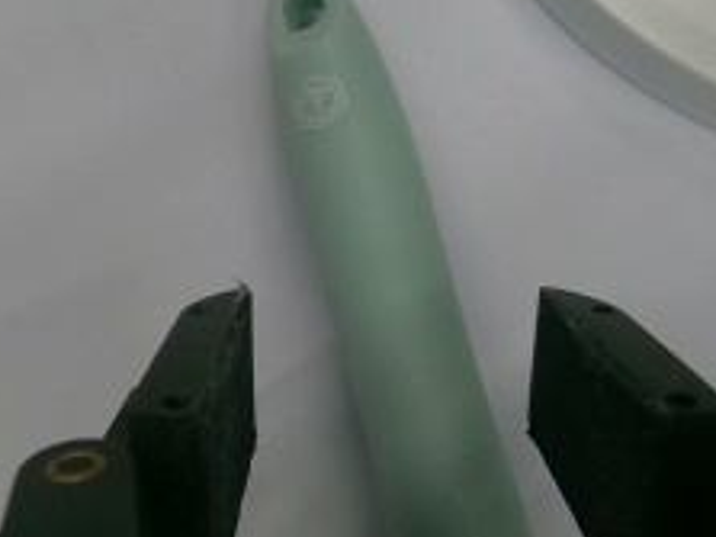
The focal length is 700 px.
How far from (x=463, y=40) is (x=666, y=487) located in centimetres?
11.3

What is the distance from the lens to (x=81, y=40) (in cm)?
15.5

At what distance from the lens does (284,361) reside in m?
0.14

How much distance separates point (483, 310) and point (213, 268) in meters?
0.06

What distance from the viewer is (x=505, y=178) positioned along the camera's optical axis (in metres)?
0.15

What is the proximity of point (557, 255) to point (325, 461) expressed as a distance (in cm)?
6.2

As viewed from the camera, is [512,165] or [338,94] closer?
[338,94]

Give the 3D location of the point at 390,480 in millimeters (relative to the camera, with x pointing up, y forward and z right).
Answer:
(-34, 111, 5)

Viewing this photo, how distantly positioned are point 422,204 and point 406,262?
0.01 meters

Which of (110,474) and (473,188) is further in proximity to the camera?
(473,188)

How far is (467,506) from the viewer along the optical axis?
103 millimetres

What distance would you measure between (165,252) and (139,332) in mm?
17

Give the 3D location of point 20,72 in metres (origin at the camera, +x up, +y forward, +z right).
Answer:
(0.043, 0.152, -0.075)

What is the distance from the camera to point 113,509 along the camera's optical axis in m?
0.06

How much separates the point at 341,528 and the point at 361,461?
1.3cm

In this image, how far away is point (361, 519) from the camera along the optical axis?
127mm

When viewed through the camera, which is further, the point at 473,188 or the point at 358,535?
the point at 473,188

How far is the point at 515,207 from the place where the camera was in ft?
0.48

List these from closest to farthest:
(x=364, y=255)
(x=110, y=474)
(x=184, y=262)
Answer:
(x=110, y=474)
(x=364, y=255)
(x=184, y=262)

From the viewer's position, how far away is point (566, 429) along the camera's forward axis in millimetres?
92

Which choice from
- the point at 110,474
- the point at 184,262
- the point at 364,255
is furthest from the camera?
the point at 184,262

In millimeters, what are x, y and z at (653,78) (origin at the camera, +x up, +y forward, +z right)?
(40, 152, 62)

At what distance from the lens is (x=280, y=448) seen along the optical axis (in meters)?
0.13
